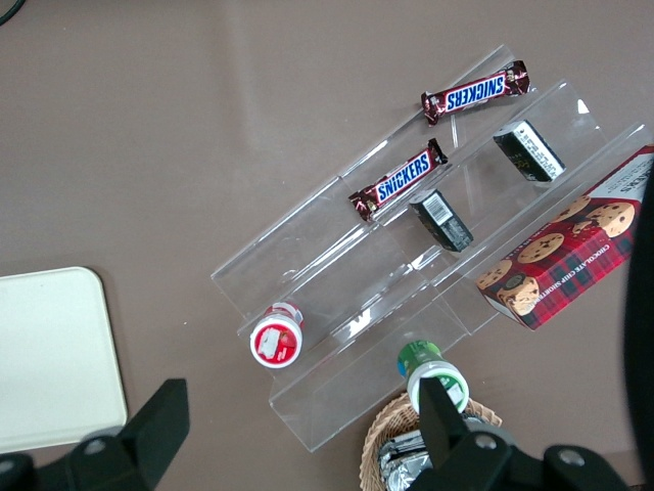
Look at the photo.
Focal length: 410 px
**Question:** Estimate the real-world distance between the point at (592, 226) and the point at (450, 186). Tell me briefly.
**Answer:** Going straight from the point at (592, 226) to the point at (450, 186) covers 8.9 in.

**Question:** Estimate the real-world distance between the point at (414, 264) and the point at (402, 260). Tell me briefly.
**Answer:** Going straight from the point at (414, 264) to the point at (402, 260) covers 0.7 in.

**Question:** Estimate the real-world distance between the point at (325, 461) and the point at (460, 113). Tell me briefly.
**Answer:** Going straight from the point at (325, 461) to the point at (460, 113) covers 21.6 in.

